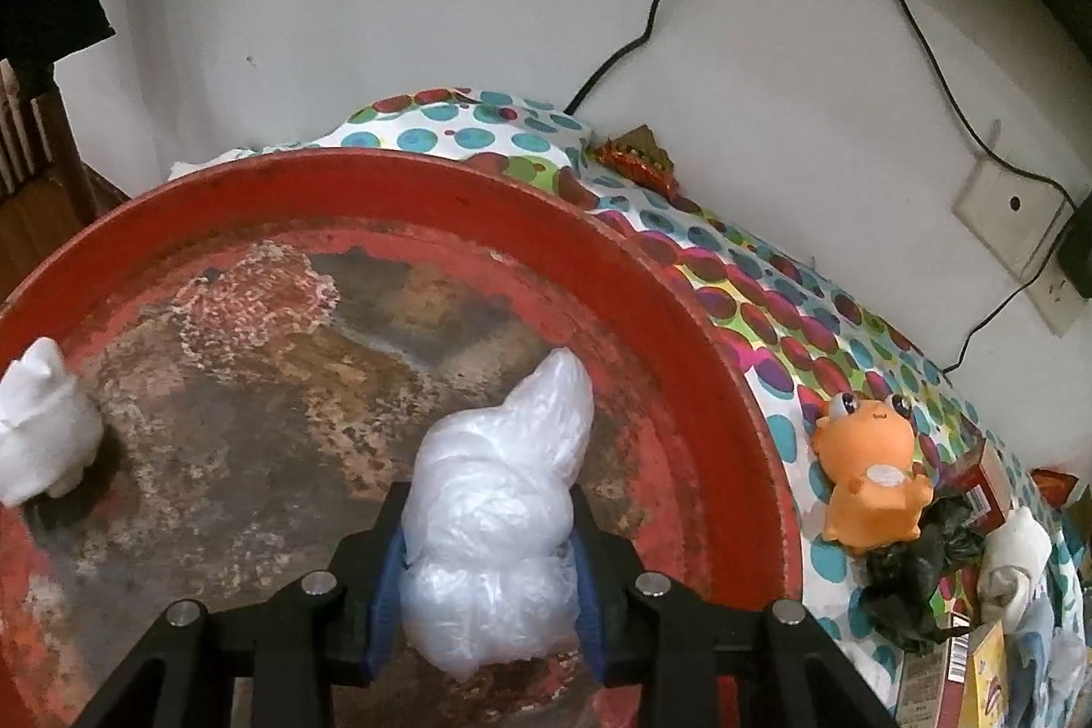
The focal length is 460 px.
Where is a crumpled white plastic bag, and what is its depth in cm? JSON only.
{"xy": [492, 500], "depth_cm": 9.0}
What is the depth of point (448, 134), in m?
0.264
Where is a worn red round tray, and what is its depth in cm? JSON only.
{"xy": [711, 334], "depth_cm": 16.2}
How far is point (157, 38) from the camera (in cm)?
50.2
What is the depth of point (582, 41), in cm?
27.3
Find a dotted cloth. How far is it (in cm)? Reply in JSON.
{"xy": [778, 311], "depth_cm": 24.2}
